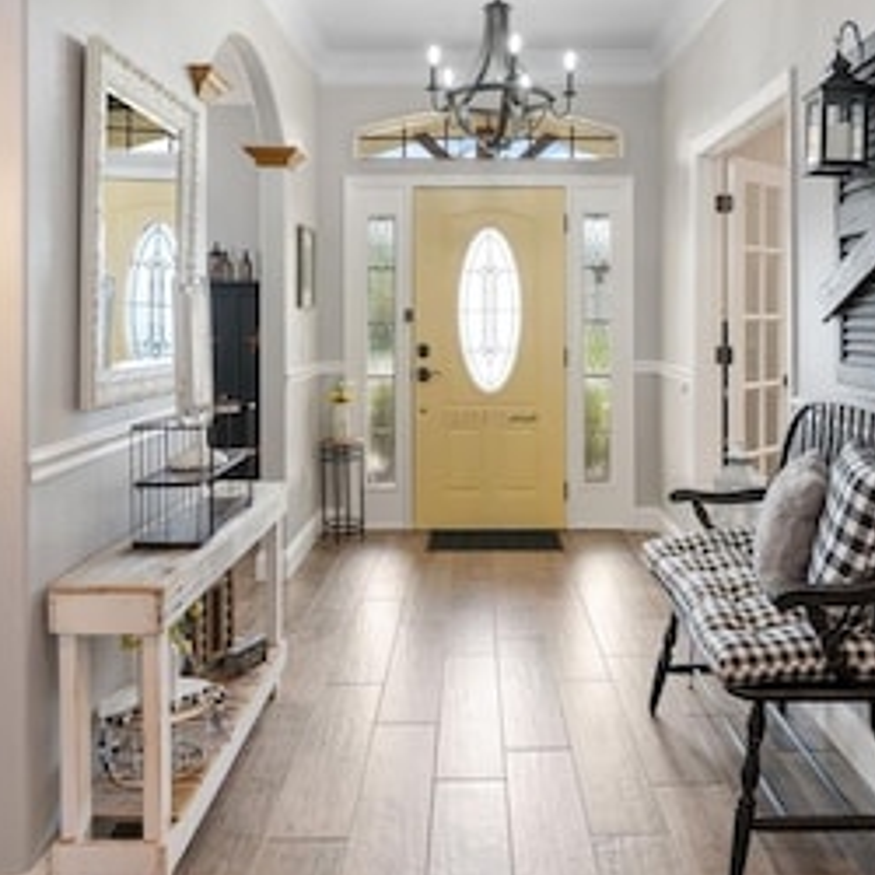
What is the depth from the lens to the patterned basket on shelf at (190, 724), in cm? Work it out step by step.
Edges: (94, 730), (224, 730)
Physical size parallel to the image plane ~ 32.0 cm
Apparent size = 224 - 94 = 130 px
Focal length ~ 1170 px
Distance from the camera = focal length * physical size / apparent size = 1170 * 32.0 / 130 = 288.0 cm
